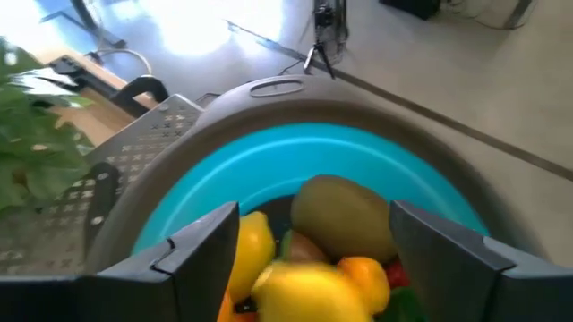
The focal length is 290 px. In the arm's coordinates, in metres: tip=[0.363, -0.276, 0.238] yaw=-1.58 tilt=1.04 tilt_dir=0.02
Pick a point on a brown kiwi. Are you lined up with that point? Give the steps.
Brown kiwi: at (345, 215)
Spot straight below the gripper: (317, 267)
Error right in the picture ≈ 0.018 m
Error up in the picture ≈ 0.026 m
Picture right, in the arm's axes = (cos(yaw), sin(yaw)) = (cos(-1.58), sin(-1.58)) = (-0.009, -1.000)
Picture up, in the arm's axes = (-sin(yaw), cos(yaw)) = (1.000, -0.009)
Move = error right × picture right + error up × picture up = 0.018 × (-0.009, -1.000) + 0.026 × (1.000, -0.009) = (0.026, -0.018) m
New position = tip + move = (0.363, -0.276) + (0.026, -0.018) = (0.389, -0.294) m
Distance to move = √(0.026² + (-0.018)²) = 0.032 m
Lined up (within 0.02 m)? 0.032 ≥ 0.02, so no
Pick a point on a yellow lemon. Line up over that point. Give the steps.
Yellow lemon: at (304, 286)
Spot straight below the gripper: (317, 267)
Error right in the picture ≈ -0.006 m
Error up in the picture ≈ -0.020 m
Picture right, in the arm's axes = (cos(yaw), sin(yaw)) = (cos(-1.58), sin(-1.58)) = (-0.009, -1.000)
Picture up, in the arm's axes = (-sin(yaw), cos(yaw)) = (1.000, -0.009)
Move = error right × picture right + error up × picture up = -0.006 × (-0.009, -1.000) + (-0.020) × (1.000, -0.009) = (-0.020, 0.006) m
New position = tip + move = (0.363, -0.276) + (-0.020, 0.006) = (0.343, -0.270) m
Distance to move = √((-0.020)² + 0.006²) = 0.021 m
Lined up to begin with (within 0.02 m)? 0.021 ≥ 0.02, so no
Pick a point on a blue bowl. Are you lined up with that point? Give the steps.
Blue bowl: at (268, 170)
Spot straight below the gripper: (317, 267)
Error right in the picture ≈ -0.030 m
Error up in the picture ≈ 0.063 m
Picture right, in the arm's axes = (cos(yaw), sin(yaw)) = (cos(-1.58), sin(-1.58)) = (-0.009, -1.000)
Picture up, in the arm's axes = (-sin(yaw), cos(yaw)) = (1.000, -0.009)
Move = error right × picture right + error up × picture up = -0.030 × (-0.009, -1.000) + 0.063 × (1.000, -0.009) = (0.063, 0.029) m
New position = tip + move = (0.363, -0.276) + (0.063, 0.029) = (0.426, -0.247) m
Distance to move = √(0.063² + 0.029²) = 0.069 m
Lined up (within 0.02 m)? 0.069 ≥ 0.02, so no
